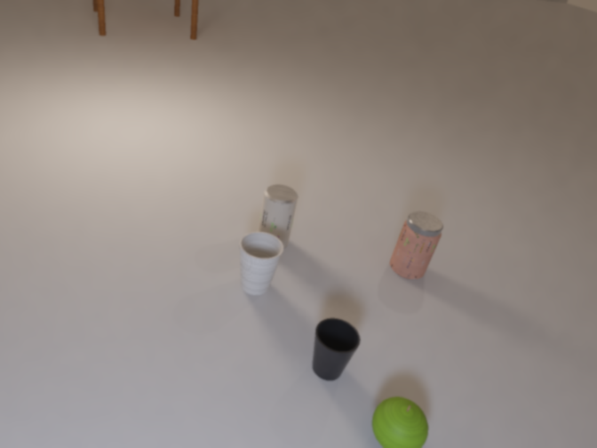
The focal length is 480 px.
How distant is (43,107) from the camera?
51.71 inches

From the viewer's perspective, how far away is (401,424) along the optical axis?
0.628m

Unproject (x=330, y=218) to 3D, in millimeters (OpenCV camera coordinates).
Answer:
(73, -13, 1107)

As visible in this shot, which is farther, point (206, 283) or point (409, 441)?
point (206, 283)

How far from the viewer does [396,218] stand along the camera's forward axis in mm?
1156

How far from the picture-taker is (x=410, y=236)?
922 millimetres

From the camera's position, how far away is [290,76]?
1.870 metres

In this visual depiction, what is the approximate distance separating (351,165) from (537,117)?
1.021 meters

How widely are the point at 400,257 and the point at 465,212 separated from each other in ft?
1.200

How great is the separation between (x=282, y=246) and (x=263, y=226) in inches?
4.85

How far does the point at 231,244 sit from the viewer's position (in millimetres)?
963

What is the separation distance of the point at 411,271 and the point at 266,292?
0.294 meters

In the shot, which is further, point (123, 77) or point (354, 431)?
point (123, 77)

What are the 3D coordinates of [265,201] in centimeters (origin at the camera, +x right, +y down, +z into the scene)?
(-6.4, -4.4, 91.9)

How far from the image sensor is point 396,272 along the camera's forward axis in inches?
38.35

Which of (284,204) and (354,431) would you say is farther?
(284,204)

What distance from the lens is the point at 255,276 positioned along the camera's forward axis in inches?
32.44

